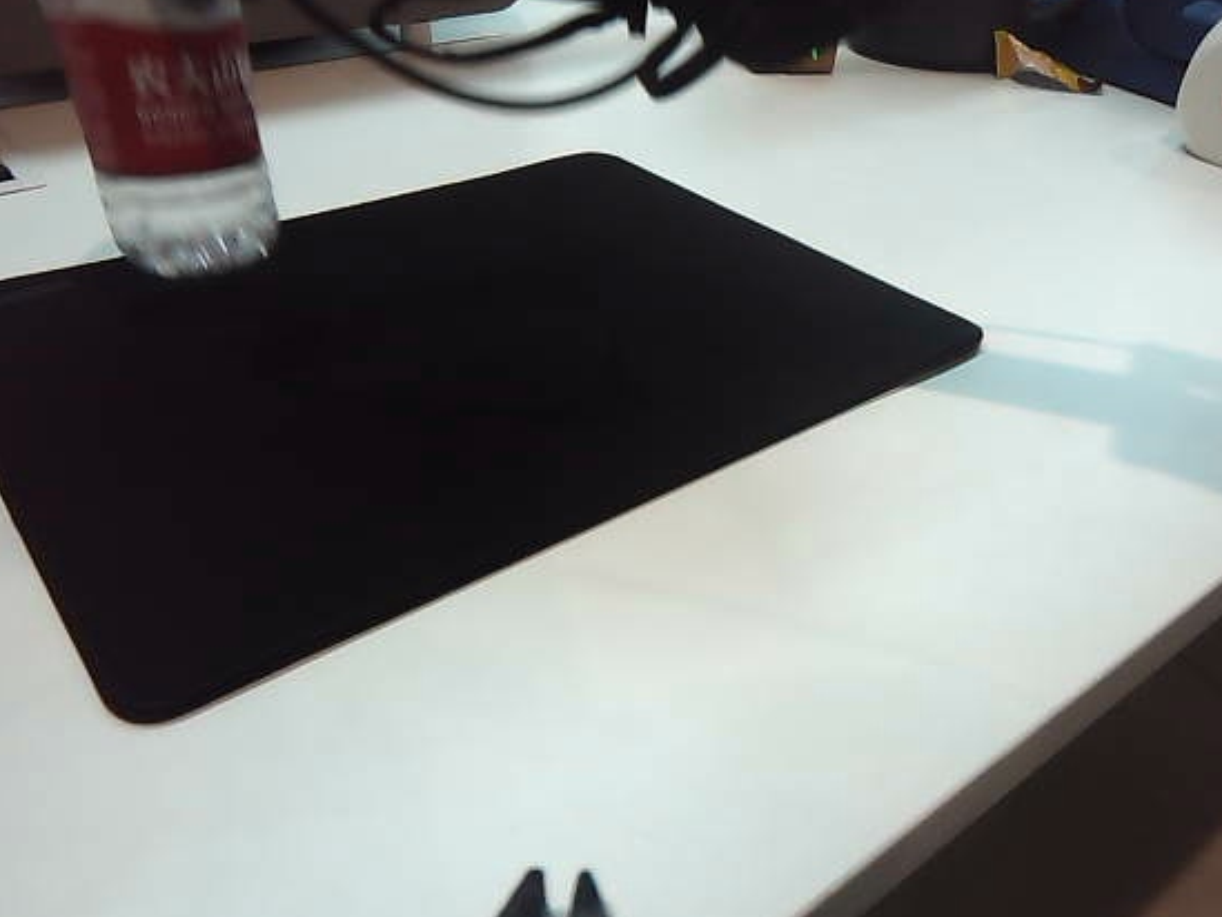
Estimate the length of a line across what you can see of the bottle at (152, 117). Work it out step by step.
Real size ≈ 5.8 cm
Edge pixels: (82, 130), (251, 100)
Size in pixels = sqrt((251 - 82)^2 + (130 - 100)^2) = 172 px
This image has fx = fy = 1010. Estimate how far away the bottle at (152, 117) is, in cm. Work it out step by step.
Depth = focal length * real size / size in pixels = 1010 * 5.8 / 172 = 34.1 cm
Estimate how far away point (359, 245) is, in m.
0.482
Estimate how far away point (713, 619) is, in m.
0.293
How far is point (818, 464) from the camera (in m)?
0.358
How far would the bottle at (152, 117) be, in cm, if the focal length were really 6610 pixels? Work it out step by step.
Depth = focal length * real size / size in pixels = 6610 * 5.8 / 172 = 222.9 cm
